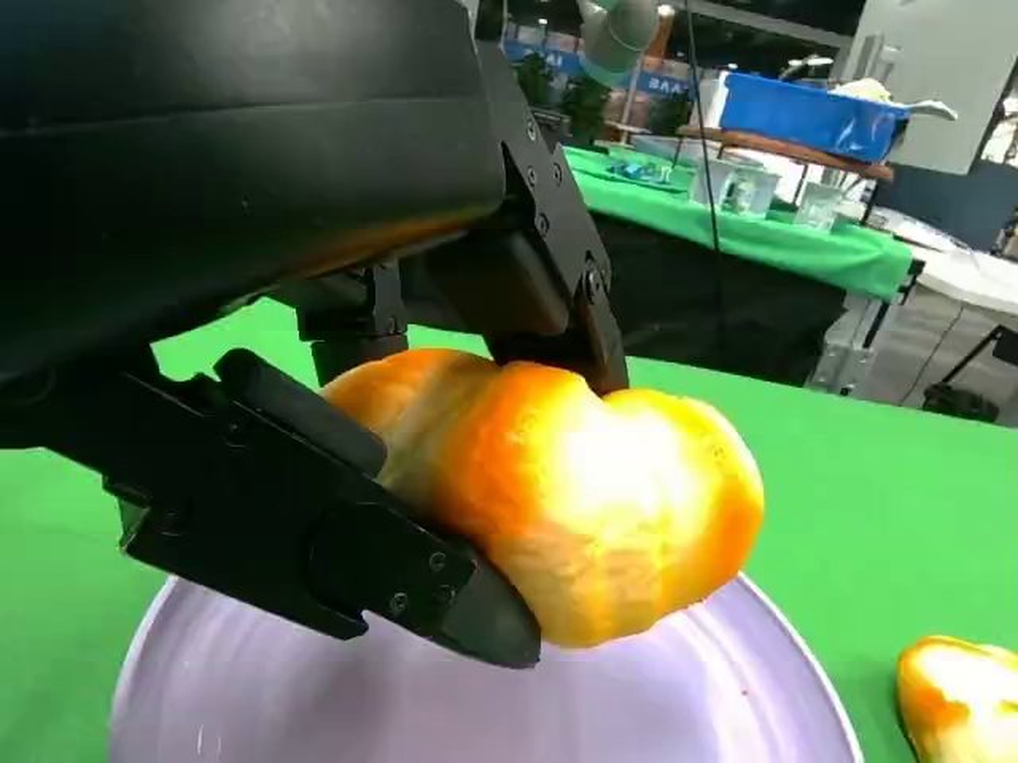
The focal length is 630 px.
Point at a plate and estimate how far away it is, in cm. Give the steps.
Location: (228, 682)
Edges: (123, 670), (821, 670)
Apparent span = 821 − 123 = 698 px
Real span ≈ 19.0 cm
Distance = focal length × real span / apparent span = 630 × 19.0 / 698 = 17.1 cm
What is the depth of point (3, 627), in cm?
17.6
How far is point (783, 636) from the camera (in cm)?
20.2
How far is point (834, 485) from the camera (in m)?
0.357
